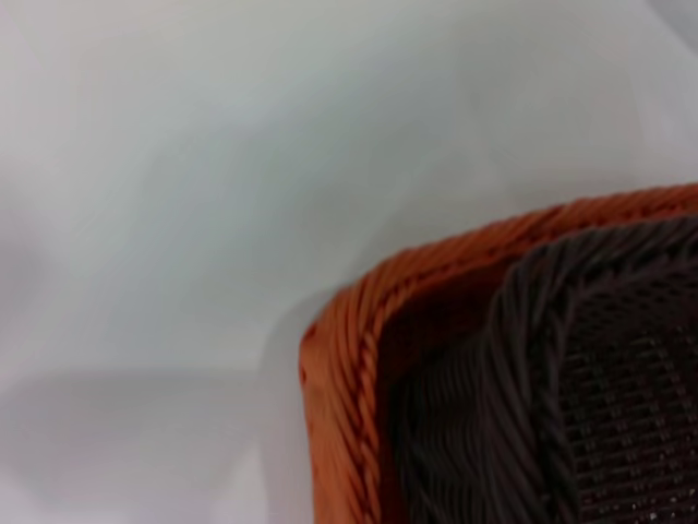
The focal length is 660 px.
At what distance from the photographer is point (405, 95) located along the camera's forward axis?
299 mm

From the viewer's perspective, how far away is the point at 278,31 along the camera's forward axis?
267 mm

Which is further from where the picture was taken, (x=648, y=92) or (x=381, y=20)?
(x=648, y=92)

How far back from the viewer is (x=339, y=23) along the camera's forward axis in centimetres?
28.0

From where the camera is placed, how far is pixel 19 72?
0.224 meters

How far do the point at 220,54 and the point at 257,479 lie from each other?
0.574 feet

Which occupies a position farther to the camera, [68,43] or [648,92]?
[648,92]

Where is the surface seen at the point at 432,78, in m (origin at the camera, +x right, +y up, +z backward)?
(0.035, 0.086, -0.306)

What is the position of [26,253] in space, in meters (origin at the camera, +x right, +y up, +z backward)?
(-0.114, 0.003, -0.230)

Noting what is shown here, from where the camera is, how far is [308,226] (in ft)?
0.924

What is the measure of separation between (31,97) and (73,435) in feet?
0.395

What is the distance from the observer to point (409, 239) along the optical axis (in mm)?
308

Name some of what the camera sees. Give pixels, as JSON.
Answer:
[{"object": "brown weave", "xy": [589, 382]}]

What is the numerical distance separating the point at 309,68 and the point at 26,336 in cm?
14.9

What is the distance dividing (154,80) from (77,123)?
0.105 ft

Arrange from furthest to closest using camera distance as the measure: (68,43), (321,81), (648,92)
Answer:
(648,92) > (321,81) > (68,43)

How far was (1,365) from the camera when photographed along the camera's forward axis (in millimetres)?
229

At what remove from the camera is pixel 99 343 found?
0.245m
